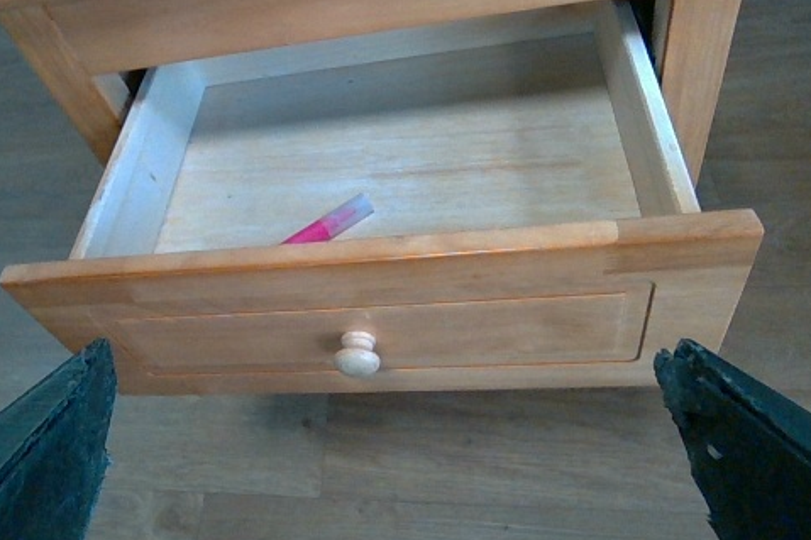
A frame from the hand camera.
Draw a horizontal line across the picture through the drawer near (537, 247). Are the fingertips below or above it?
Below.
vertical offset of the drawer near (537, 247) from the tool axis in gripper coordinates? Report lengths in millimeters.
Down 91 millimeters.
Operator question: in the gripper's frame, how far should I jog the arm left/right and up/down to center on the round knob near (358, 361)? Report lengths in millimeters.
Right 9 millimeters; down 173 millimeters.
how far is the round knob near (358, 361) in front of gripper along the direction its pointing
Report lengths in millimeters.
184 millimeters.
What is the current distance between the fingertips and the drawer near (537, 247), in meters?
0.207 meters.
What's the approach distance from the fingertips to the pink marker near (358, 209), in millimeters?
325 millimeters.
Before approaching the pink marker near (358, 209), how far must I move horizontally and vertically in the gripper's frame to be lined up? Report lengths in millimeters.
Right 15 millimeters; down 165 millimeters.
